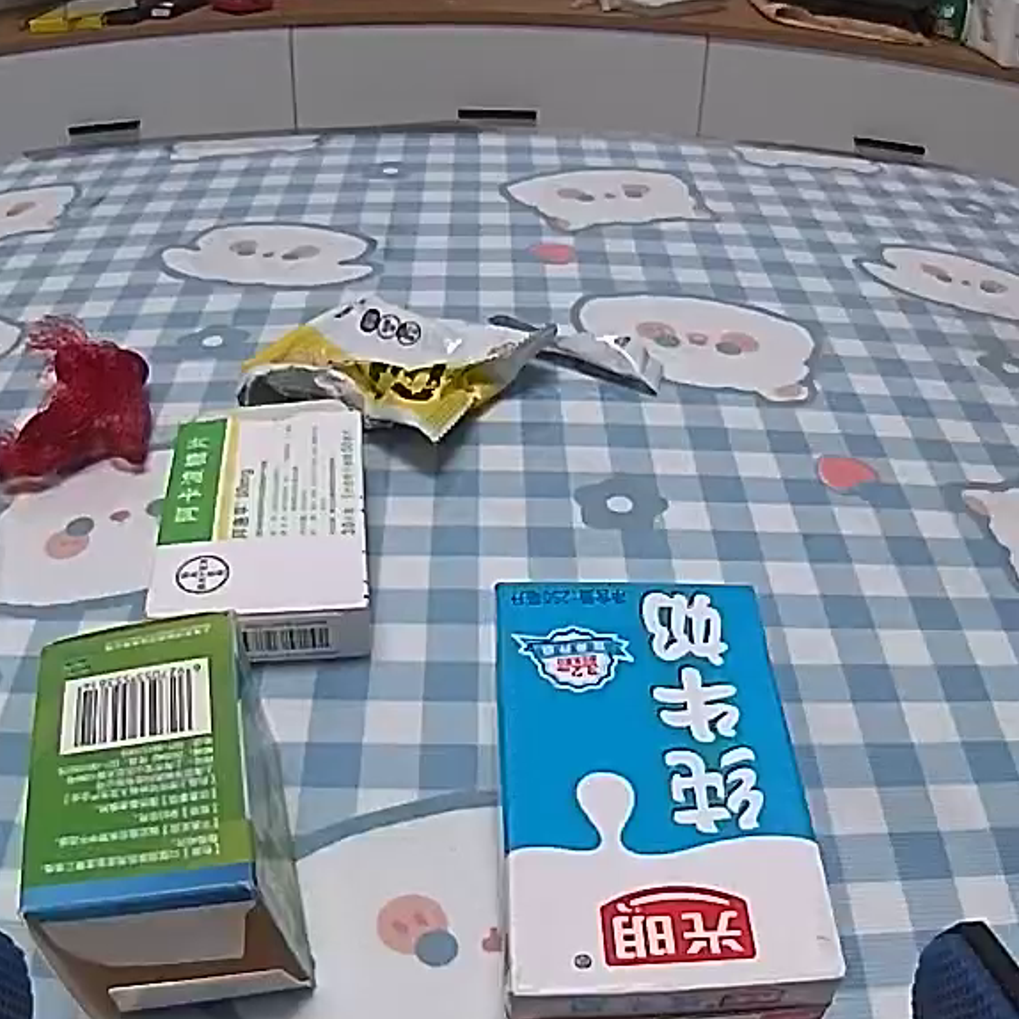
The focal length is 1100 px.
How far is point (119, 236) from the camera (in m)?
0.508
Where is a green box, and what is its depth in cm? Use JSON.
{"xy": [153, 837], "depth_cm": 20.2}
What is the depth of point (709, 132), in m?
1.406
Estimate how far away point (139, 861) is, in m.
0.198
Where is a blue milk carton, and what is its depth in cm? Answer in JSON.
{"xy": [666, 884], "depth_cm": 20.5}
